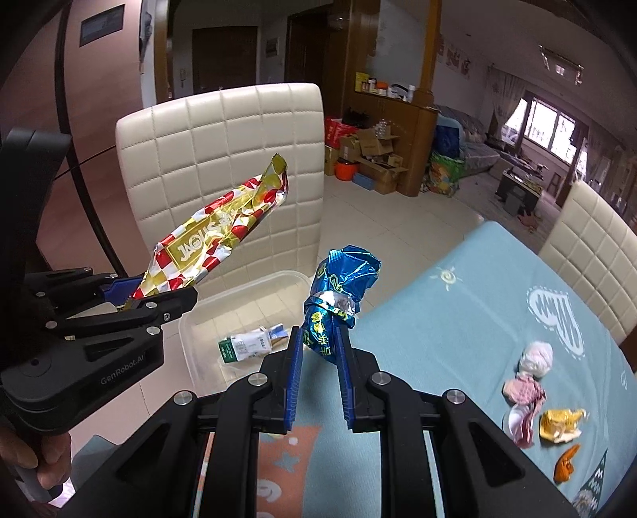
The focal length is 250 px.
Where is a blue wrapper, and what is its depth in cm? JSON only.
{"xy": [343, 277], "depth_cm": 14.7}
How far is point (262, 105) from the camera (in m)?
0.36
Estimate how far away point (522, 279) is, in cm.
30.8
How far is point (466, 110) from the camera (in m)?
3.38
